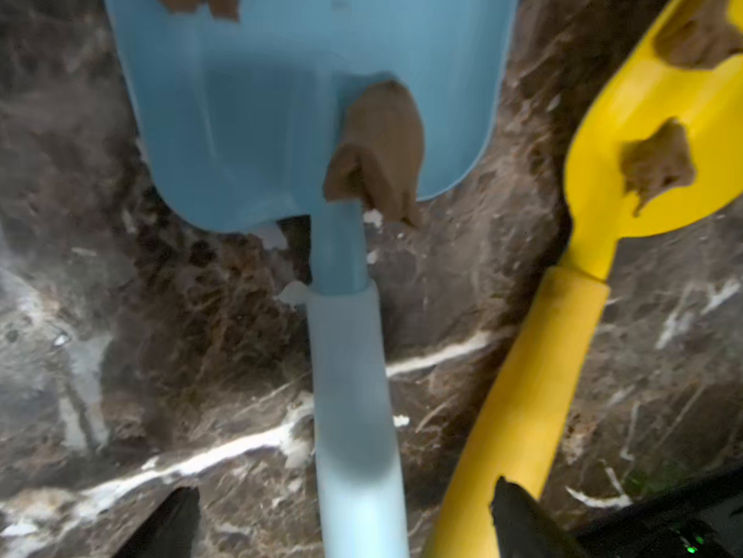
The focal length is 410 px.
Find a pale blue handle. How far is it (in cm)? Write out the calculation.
Location: (357, 449)
Opposite edges: (315, 429), (392, 422)
Size in pixels = sqrt((392 - 315)**2 + (429 - 422)**2) = 77 px
True size ~ 1.9 cm
Distance from the camera = focal length * true size / size in pixels = 410 * 1.9 / 77 = 10.1 cm
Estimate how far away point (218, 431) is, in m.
0.112
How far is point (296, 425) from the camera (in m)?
0.121
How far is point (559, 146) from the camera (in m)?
0.116
